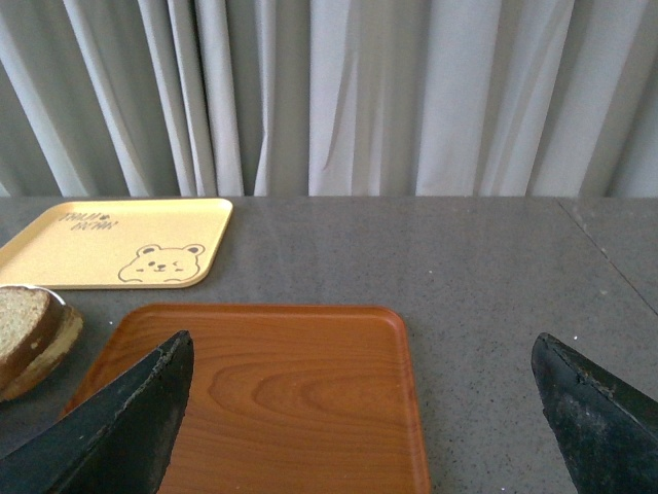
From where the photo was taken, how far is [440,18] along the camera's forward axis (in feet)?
1.780

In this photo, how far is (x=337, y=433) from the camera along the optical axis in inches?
13.36

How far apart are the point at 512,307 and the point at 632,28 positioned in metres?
0.404

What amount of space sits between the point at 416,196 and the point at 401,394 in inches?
16.17

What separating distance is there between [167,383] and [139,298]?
1.490 ft

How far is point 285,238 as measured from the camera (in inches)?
23.50

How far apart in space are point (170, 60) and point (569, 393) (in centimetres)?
65.6

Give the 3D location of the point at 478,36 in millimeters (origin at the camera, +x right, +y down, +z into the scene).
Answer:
(196, -282, 533)

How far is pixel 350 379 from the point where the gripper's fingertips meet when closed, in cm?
30.0

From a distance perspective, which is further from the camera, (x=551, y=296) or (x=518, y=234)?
(x=518, y=234)

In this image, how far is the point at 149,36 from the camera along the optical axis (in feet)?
1.856

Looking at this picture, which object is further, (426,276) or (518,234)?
(518,234)

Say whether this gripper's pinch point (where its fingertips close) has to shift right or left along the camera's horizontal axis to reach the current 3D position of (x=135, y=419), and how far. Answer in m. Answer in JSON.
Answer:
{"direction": "left", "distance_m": 0.043}

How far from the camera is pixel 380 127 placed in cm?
63.7

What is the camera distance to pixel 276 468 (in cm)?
31.6

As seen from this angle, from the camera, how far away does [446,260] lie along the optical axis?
0.546 m

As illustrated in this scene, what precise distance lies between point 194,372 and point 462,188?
0.504 metres

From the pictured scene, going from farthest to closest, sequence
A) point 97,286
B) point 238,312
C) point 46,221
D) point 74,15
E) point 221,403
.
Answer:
point 46,221 → point 74,15 → point 97,286 → point 238,312 → point 221,403

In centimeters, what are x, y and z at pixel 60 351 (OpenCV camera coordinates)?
(-23.9, 8.8, 35.9)

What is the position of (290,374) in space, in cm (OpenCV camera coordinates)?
(-3.7, 11.6, 39.0)

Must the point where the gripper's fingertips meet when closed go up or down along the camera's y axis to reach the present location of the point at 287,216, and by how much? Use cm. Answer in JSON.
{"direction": "up", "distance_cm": 7.8}

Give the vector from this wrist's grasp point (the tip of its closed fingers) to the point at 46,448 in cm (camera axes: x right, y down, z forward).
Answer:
(-5.1, 0.8, -3.8)

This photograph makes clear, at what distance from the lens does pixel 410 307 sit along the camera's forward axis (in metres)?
0.470

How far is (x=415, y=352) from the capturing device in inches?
16.31

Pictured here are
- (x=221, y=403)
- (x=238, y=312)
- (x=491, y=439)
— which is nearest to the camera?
(x=491, y=439)

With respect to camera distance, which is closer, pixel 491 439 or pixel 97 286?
pixel 491 439

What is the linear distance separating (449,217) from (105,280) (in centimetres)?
49.8
